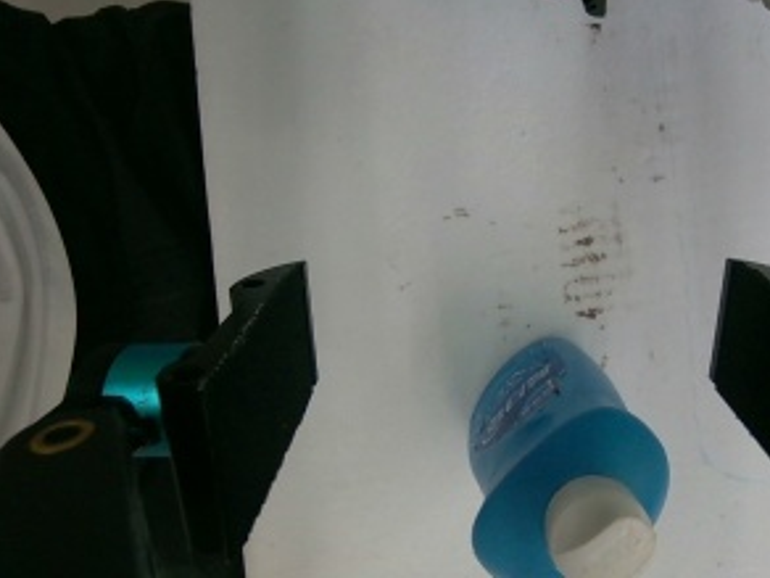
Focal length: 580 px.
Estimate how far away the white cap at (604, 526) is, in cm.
17.1
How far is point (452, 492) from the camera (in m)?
0.369
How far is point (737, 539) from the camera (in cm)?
36.4
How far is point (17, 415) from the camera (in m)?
0.319
